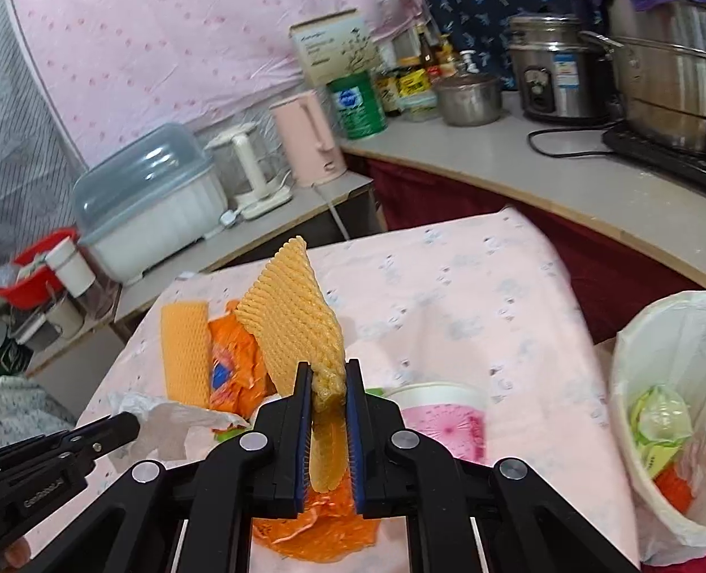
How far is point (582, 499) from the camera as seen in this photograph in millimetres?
174

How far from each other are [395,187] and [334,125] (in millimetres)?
269

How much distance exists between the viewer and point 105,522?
0.044 m

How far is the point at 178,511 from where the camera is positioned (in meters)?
0.059

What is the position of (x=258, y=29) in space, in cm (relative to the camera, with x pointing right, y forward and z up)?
(-26.5, 80.8, 76.6)

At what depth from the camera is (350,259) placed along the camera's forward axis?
20.23 inches

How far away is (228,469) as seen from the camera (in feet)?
0.212

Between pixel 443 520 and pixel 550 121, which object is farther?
pixel 550 121

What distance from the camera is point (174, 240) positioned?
0.790 metres

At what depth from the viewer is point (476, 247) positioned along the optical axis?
0.437 metres

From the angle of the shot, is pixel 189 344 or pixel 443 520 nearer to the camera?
pixel 443 520

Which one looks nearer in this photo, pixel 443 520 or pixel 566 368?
pixel 443 520

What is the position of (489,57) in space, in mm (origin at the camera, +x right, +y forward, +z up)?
(493, 973, 800)

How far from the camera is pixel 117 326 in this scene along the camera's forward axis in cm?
67.2

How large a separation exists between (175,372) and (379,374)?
9.00 inches

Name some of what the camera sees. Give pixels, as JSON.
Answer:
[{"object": "yellow foam fruit net", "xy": [293, 315]}, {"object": "white-lined trash bin", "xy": [700, 416]}]

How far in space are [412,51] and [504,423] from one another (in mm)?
1313

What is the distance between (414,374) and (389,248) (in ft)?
0.743
